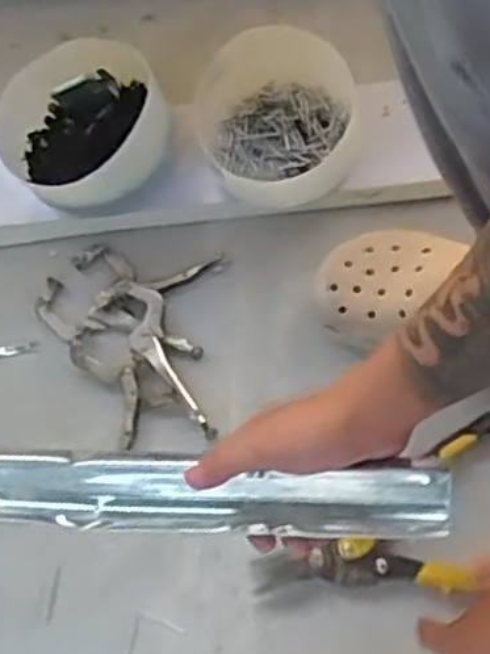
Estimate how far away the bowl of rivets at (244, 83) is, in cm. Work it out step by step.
Edge pixels: (277, 24), (277, 209)
Real size ≈ 17.4 cm
Size in the image = 209 - 24 = 185 px
Focal length ≈ 840 px
Depth = focal length × real size / size in the image = 840 × 17.4 / 185 = 79.0 cm
